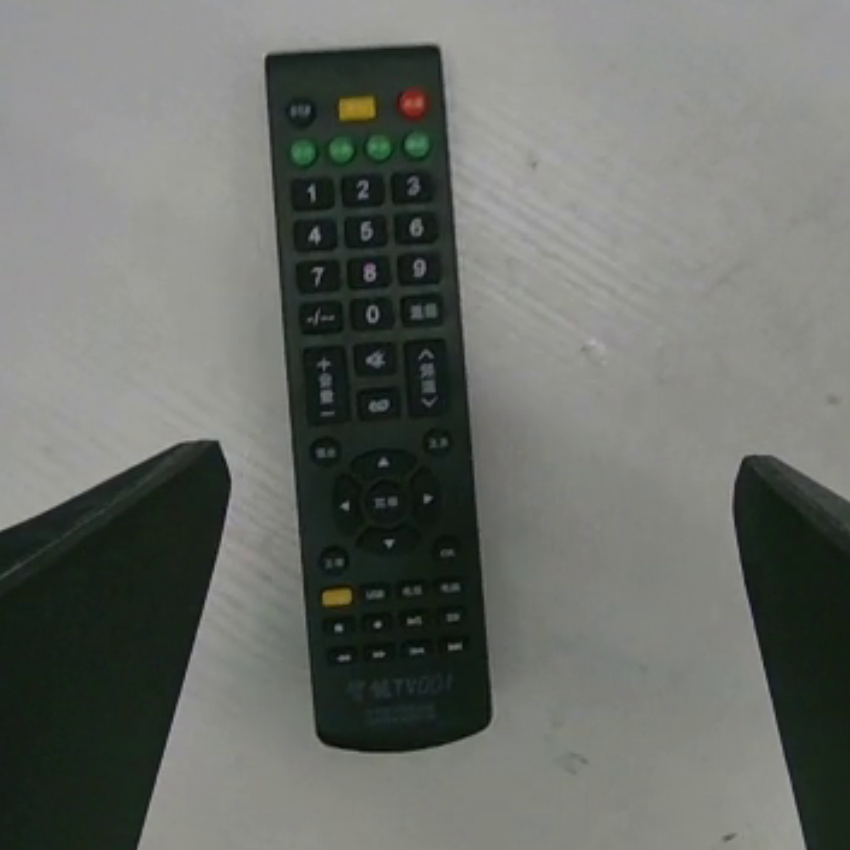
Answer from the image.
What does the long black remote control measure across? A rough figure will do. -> 46 millimetres.
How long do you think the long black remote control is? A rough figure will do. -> 183 millimetres.
